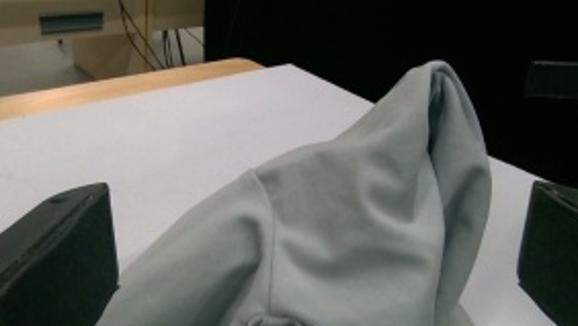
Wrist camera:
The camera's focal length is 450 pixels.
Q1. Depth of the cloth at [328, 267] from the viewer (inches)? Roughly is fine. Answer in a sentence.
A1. The cloth at [328, 267] sits 8 inches from the camera.

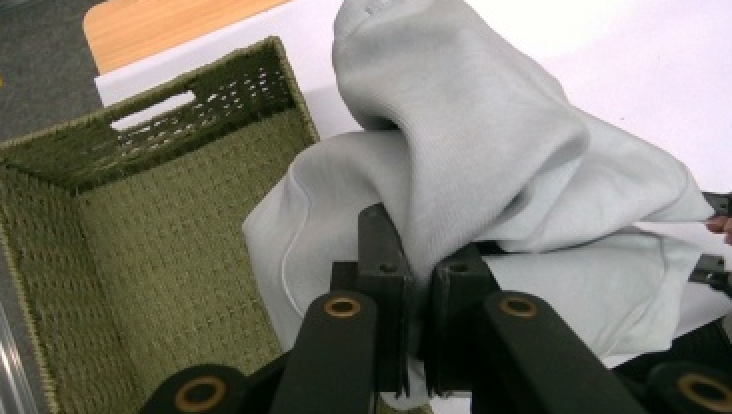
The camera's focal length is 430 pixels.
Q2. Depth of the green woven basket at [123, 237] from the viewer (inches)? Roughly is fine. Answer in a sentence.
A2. The green woven basket at [123, 237] sits 17 inches from the camera.

